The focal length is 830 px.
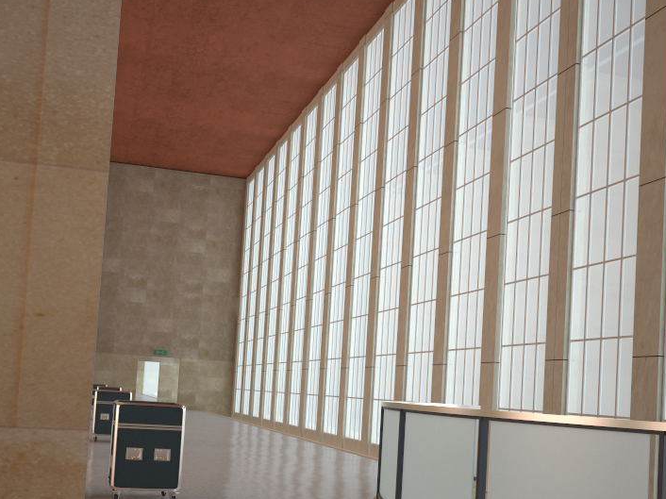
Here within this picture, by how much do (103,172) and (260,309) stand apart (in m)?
47.5

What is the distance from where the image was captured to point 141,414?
490 inches

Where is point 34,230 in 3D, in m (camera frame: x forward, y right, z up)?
(6.53, -2.33, 0.15)

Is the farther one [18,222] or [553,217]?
[553,217]

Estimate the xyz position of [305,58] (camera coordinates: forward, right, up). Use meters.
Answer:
(40.27, -1.32, 8.83)

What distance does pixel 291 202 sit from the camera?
159 ft

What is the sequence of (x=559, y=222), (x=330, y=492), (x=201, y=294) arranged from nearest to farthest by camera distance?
(x=330, y=492) < (x=559, y=222) < (x=201, y=294)

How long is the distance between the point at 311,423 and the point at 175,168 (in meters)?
27.8

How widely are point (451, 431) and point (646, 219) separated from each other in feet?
28.6

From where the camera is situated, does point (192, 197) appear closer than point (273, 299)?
No

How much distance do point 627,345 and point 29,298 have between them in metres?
13.9

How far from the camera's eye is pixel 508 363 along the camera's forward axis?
21968mm

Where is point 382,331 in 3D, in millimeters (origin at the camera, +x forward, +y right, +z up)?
(31448, 1872, -3100)

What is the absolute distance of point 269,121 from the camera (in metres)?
49.5

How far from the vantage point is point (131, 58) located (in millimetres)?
41371

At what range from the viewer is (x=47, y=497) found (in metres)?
6.25

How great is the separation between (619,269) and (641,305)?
131cm

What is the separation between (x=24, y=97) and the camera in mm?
6692

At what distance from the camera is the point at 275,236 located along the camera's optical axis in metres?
51.7

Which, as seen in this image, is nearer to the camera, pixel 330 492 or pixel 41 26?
pixel 41 26

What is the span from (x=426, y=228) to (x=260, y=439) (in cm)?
974

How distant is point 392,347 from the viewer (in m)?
30.2

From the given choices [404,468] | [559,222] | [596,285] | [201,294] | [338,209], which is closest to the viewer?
[404,468]
